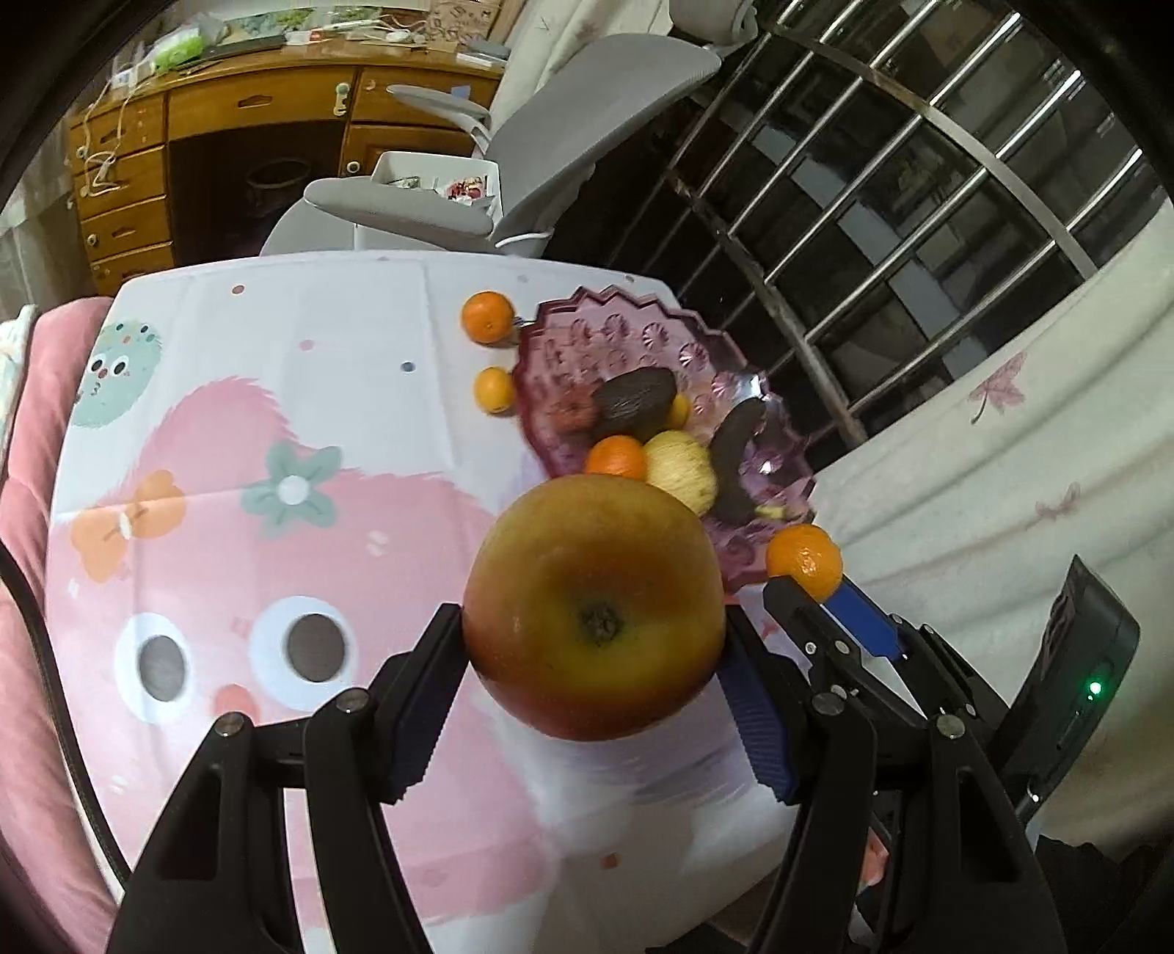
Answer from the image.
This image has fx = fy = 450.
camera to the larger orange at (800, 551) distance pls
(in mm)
Looking through the camera, the larger orange at (800, 551) is about 185 millimeters away.

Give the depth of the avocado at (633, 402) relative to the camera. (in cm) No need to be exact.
In this image, the depth of the avocado at (633, 402) is roughly 33 centimeters.

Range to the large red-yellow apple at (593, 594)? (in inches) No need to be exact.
The large red-yellow apple at (593, 594) is at a depth of 4 inches.

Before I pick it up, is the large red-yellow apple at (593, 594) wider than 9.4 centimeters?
Nope

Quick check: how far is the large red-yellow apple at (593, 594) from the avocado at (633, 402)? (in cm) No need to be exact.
The direct distance between the large red-yellow apple at (593, 594) and the avocado at (633, 402) works out to 25 centimeters.

